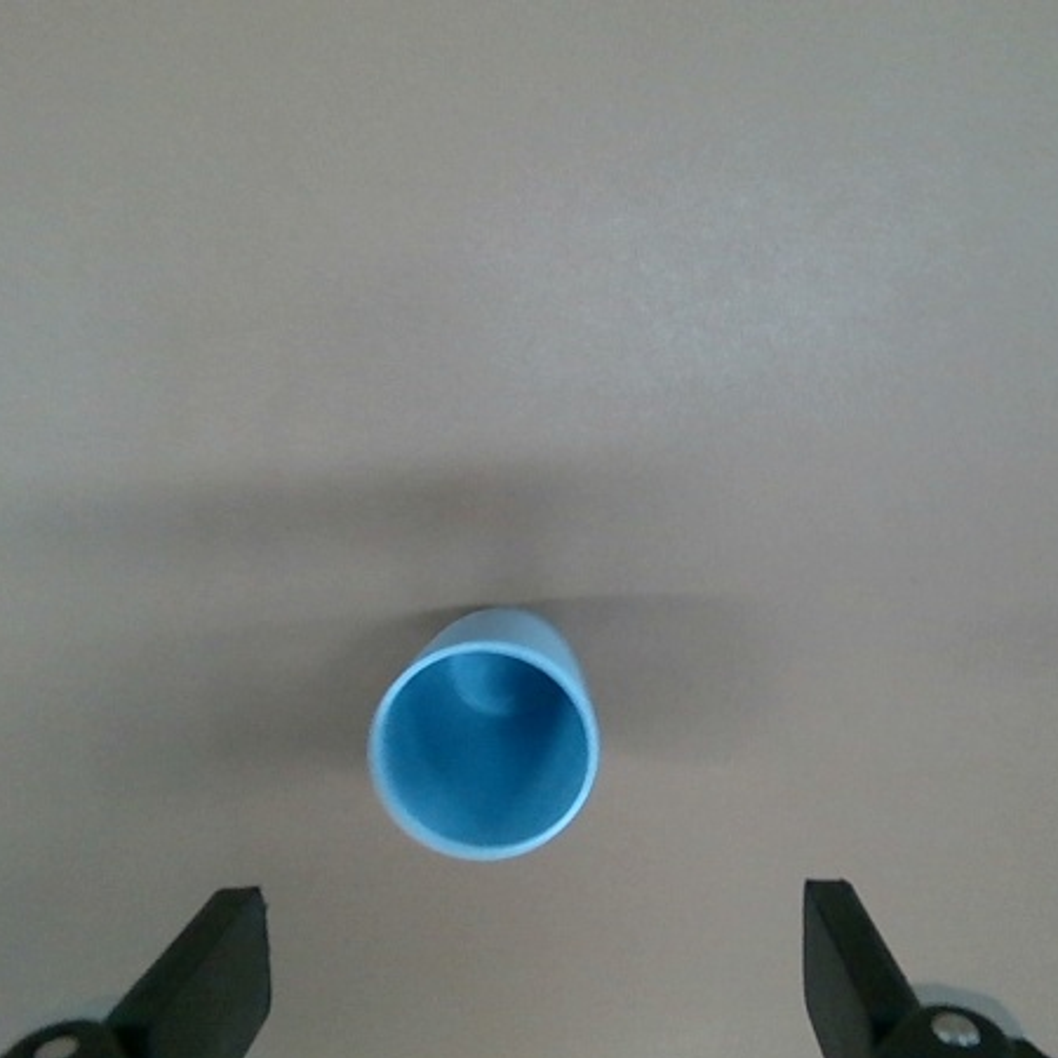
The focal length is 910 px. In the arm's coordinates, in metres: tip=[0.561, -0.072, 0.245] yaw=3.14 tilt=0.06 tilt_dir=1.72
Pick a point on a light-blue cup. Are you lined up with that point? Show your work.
Light-blue cup: at (483, 730)
Spot straight below the gripper: (556, 660)
Error right in the picture ≈ -0.035 m
Error up in the picture ≈ -0.053 m
Picture right, in the arm's axes = (cos(yaw), sin(yaw)) = (cos(3.14), sin(3.14)) = (-1.000, 0.002)
Picture up, in the arm's axes = (-sin(yaw), cos(yaw)) = (-0.002, -1.000)
Move = error right × picture right + error up × picture up = -0.035 × (-1.000, 0.002) + (-0.053) × (-0.002, -1.000) = (0.035, 0.053) m
Goal = tip + move = (0.561, -0.072) + (0.035, 0.053) = (0.596, -0.019) m
Distance to move = √(0.035² + 0.053²) = 0.064 m
Lined up (within 0.02 m)? 0.064 ≥ 0.02, so no
